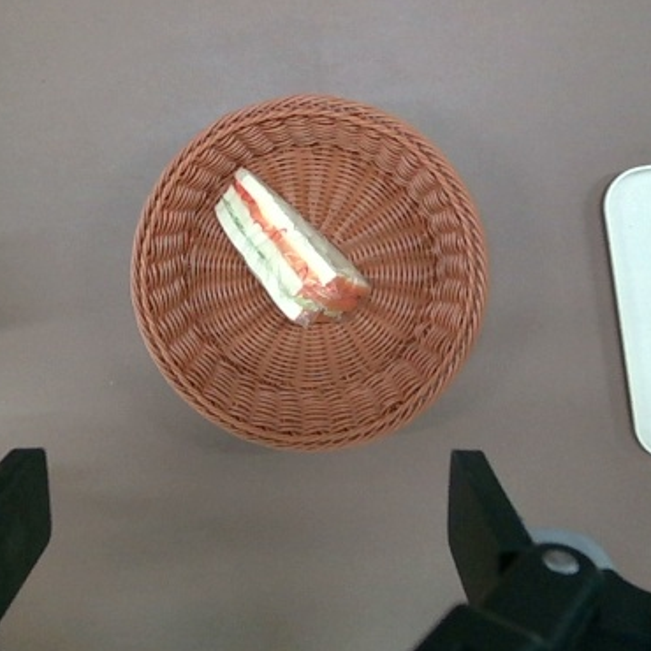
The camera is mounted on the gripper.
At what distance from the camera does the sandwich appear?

20.1 inches

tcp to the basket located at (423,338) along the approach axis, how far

16.4 inches

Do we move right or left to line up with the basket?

Right

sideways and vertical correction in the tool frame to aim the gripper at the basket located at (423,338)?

Right by 4.6 inches, down by 4.0 inches

